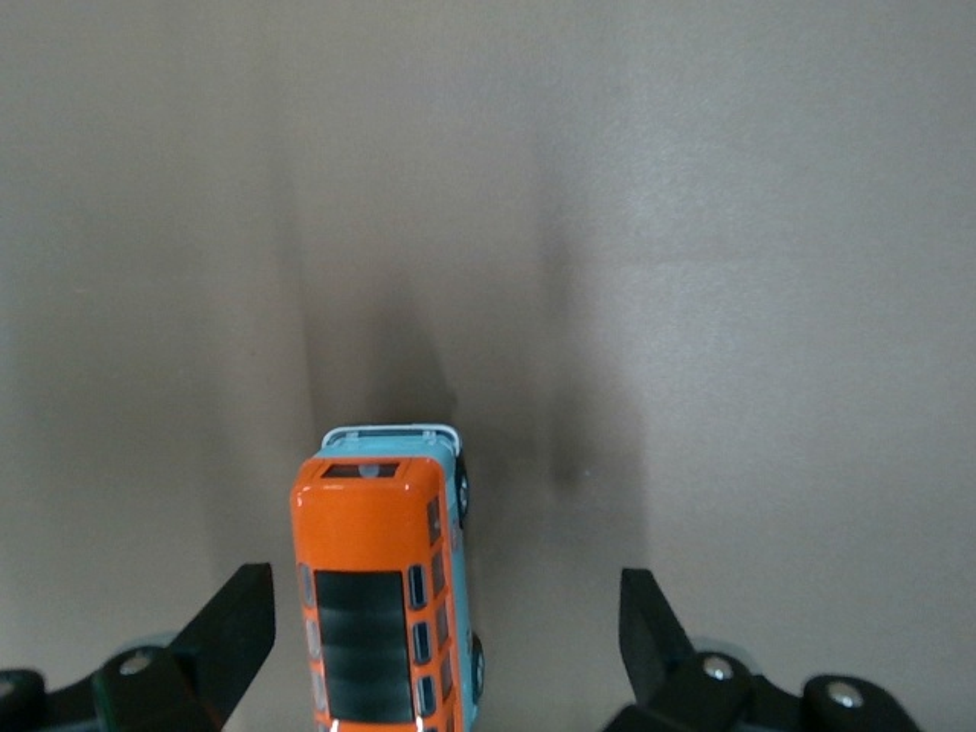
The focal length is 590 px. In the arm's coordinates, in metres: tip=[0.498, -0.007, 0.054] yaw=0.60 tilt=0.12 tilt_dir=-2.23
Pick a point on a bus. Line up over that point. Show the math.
Bus: at (382, 595)
Going straight down, the gripper lands at: (463, 553)
Gap right in the picture ≈ -0.019 m
Gap up in the picture ≈ -0.001 m
Picture right, in the arm's axes = (cos(yaw), sin(yaw)) = (cos(0.60), sin(0.60)) = (0.825, 0.565)
Picture up, in the arm's axes = (-sin(yaw), cos(yaw)) = (-0.565, 0.825)
Move = gap right × picture right + gap up × picture up = -0.019 × (0.825, 0.565) + (-0.001) × (-0.565, 0.825) = (-0.015, -0.012) m
Goal = tip + move = (0.498, -0.007) + (-0.015, -0.012) = (0.483, -0.019) m
Length of the move = √((-0.015)² + (-0.012)²) = 0.019 m
Lined up before moving (within 0.02 m)? 0.019 < 0.02, so yes
